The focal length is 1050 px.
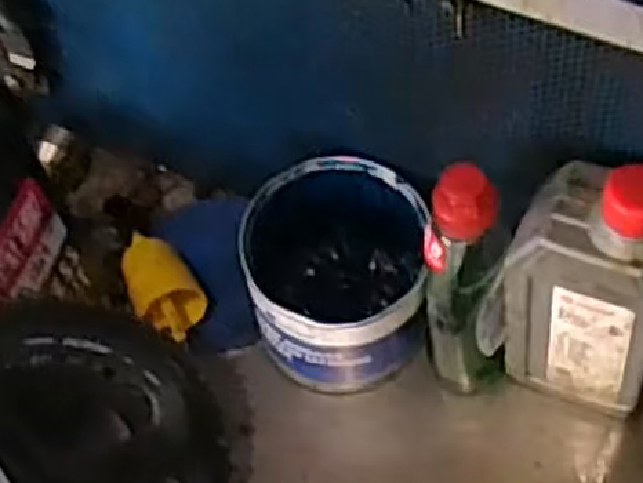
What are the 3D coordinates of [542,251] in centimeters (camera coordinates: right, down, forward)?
(10.3, 0.4, 48.3)

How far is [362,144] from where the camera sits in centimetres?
59.6

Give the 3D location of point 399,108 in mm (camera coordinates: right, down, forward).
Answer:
(41, -69, 558)

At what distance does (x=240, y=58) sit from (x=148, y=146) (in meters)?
0.14

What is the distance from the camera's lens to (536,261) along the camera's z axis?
19.28 inches

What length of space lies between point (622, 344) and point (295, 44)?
22.4 centimetres

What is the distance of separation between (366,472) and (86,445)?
158mm

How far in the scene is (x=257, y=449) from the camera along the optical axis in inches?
24.14

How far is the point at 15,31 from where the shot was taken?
638 millimetres

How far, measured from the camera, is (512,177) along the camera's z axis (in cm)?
54.2

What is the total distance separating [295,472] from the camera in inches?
23.73

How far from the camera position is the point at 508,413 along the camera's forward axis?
0.61 meters

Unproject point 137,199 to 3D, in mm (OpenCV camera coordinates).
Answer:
(-114, -25, 695)

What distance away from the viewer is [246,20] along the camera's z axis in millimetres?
559

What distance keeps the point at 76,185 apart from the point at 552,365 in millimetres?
338

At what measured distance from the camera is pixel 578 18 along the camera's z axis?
0.42 metres
